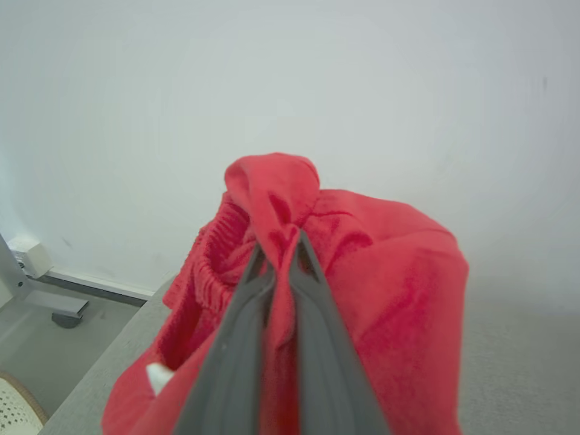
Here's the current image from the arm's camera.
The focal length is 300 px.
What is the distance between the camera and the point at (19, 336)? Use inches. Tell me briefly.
The estimated depth of the point at (19, 336) from the camera is 26in.
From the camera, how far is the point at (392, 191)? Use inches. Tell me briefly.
The z-distance from the camera to the point at (392, 191) is 17in.
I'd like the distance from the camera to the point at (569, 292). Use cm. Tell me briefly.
The point at (569, 292) has a depth from the camera of 44cm.
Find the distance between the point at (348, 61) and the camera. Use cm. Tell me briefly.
The point at (348, 61) is at a depth of 38cm.
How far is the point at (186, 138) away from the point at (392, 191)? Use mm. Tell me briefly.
As the crow flies, the point at (186, 138) to the point at (392, 191) is 340mm.
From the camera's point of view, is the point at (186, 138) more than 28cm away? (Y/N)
Y
